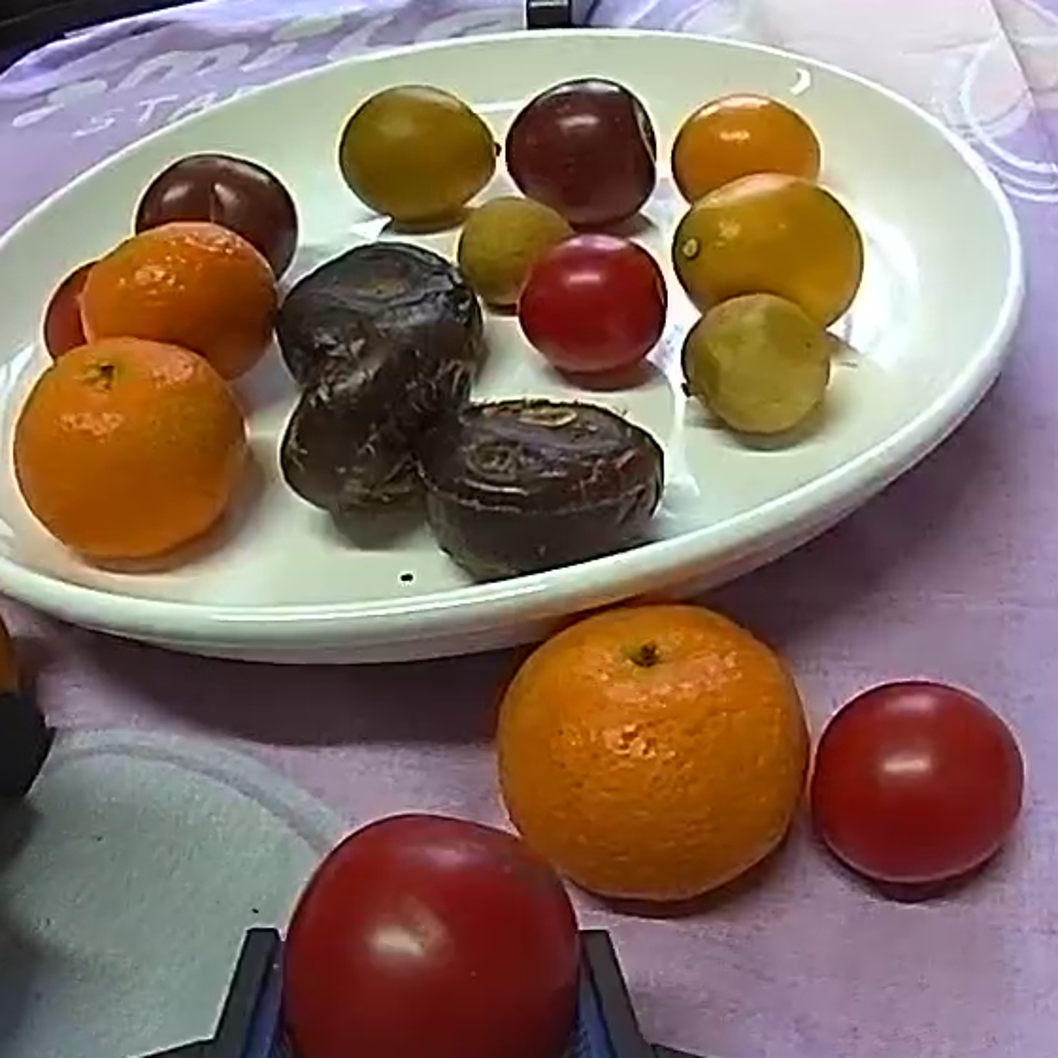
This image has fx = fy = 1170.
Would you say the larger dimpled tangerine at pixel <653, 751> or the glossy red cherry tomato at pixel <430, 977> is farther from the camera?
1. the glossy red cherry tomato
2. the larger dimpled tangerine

2

